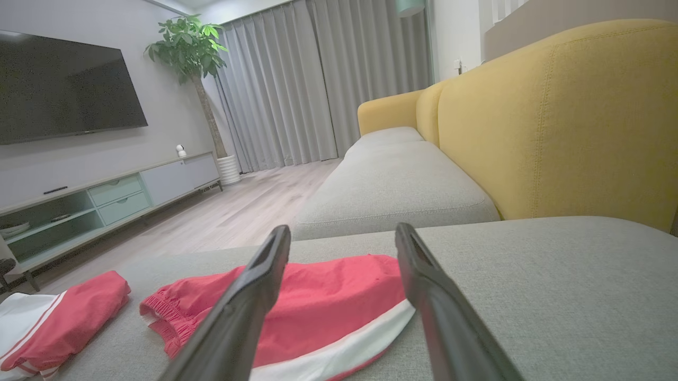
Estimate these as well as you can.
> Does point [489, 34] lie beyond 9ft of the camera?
No.
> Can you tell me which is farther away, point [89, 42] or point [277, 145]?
Point [277, 145].
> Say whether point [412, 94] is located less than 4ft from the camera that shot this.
No.
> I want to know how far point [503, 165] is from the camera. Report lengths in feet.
2.1ft.
